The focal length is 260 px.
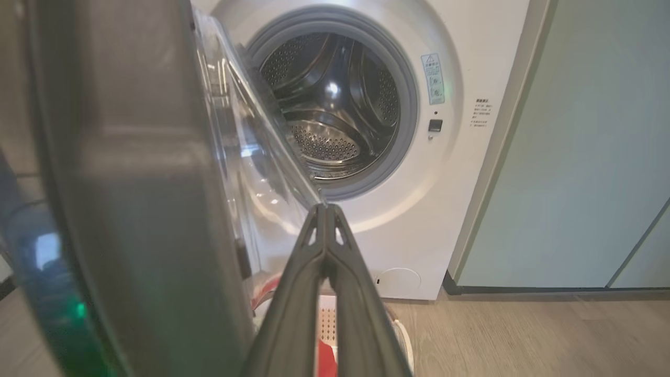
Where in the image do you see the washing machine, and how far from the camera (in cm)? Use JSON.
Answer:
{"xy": [460, 173], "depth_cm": 48.7}

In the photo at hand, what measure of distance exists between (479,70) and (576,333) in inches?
28.33

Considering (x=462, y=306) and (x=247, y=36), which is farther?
(x=462, y=306)

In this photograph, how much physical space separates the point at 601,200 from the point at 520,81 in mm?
344

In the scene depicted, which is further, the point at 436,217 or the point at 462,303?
the point at 462,303

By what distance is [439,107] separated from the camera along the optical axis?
0.45 m

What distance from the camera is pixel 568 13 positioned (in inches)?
14.30

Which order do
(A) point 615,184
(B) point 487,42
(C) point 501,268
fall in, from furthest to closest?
(C) point 501,268, (A) point 615,184, (B) point 487,42

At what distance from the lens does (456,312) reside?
0.68m

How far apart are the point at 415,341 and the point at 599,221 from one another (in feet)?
1.62

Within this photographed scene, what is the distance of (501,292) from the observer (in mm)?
666

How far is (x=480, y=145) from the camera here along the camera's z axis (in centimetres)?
45.9

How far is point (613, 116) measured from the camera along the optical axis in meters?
0.43

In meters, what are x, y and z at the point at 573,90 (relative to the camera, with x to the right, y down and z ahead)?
(0.399, -0.150, 0.415)

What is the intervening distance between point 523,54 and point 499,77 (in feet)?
0.16

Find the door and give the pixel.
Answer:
(147, 209)

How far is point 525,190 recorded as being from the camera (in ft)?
1.67

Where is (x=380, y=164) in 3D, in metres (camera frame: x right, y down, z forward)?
(0.091, -0.031, 0.509)

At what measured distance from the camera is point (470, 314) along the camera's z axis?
0.67 m
